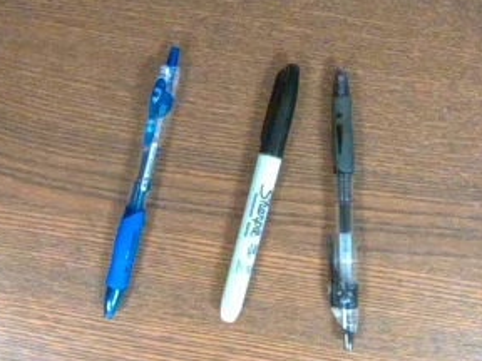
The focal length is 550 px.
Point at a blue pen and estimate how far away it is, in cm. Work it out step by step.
Pixel: (163, 99)
Edges: (108, 318), (175, 47)
Apparent size = √((175 − 108)² + (318 − 47)²) = 279 px
Physical size ≈ 14.4 cm
Depth = focal length × physical size / apparent size = 550 × 14.4 / 279 = 28.4 cm
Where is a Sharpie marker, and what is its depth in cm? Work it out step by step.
Pixel: (285, 91)
Edges: (229, 321), (291, 64)
Apparent size = √((291 − 229)² + (321 − 64)²) = 264 px
Physical size ≈ 13.6 cm
Depth = focal length × physical size / apparent size = 550 × 13.6 / 264 = 28.3 cm
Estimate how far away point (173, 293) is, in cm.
28.2
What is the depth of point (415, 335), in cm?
27.9
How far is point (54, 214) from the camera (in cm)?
28.7
